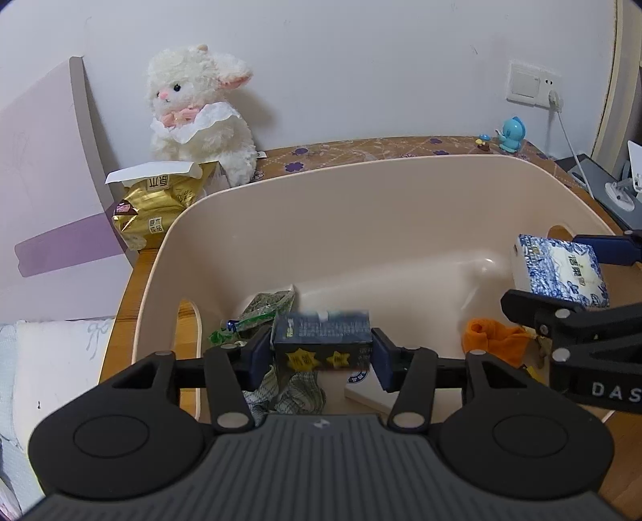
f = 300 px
The nearer to the camera, of the spot at pixel x=125, y=308 and the spot at pixel x=293, y=205, is the spot at pixel x=293, y=205.
The spot at pixel x=349, y=427 lies at roughly 5.8cm from the camera.
Of the spot at pixel x=226, y=378 and the spot at pixel x=401, y=109, the one farther from the camera is the spot at pixel x=401, y=109.
The straight-line distance between the spot at pixel x=293, y=205 and the spot at pixel x=349, y=427 is 17.4cm.
